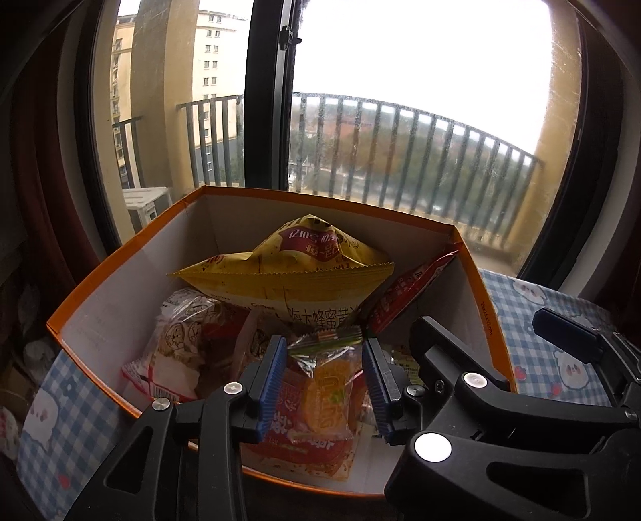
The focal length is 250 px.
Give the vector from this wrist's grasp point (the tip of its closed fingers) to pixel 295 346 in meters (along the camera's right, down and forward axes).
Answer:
(-0.018, 0.010, 0.029)

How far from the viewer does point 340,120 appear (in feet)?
1.520

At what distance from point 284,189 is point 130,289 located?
47.3 cm

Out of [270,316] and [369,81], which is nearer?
[270,316]

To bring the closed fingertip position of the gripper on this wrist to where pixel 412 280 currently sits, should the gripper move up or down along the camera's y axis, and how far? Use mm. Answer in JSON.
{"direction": "up", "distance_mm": 33}

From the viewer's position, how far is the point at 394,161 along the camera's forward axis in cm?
50.6

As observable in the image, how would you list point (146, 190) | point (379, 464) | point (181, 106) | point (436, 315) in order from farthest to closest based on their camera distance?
point (181, 106), point (146, 190), point (436, 315), point (379, 464)

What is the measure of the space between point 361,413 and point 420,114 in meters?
0.552

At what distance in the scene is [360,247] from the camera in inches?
8.56

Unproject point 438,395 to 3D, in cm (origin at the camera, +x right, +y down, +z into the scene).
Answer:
(3.5, 3.6, 6.4)

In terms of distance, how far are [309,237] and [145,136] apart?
7.988ft

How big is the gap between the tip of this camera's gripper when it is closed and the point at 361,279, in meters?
0.047

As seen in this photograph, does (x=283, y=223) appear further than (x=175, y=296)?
Yes

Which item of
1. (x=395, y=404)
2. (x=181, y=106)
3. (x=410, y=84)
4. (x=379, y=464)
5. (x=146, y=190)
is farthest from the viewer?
(x=181, y=106)

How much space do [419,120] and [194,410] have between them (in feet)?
1.930

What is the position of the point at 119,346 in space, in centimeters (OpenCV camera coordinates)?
(-17.4, 5.8, 15.2)

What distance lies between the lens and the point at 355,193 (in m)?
0.578

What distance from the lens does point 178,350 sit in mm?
162

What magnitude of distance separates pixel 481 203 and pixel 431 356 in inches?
24.02

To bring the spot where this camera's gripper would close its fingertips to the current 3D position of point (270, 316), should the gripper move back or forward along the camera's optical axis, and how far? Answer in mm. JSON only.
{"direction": "forward", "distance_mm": 39}

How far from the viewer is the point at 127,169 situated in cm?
159.6

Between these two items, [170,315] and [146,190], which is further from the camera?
[146,190]

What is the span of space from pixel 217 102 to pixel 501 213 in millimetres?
2150

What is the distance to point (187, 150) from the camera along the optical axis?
1.867 meters

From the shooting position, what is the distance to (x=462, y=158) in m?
0.458

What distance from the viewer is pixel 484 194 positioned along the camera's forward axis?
496 mm

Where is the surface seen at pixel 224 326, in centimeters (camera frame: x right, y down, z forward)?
(-8.7, 4.2, 20.3)
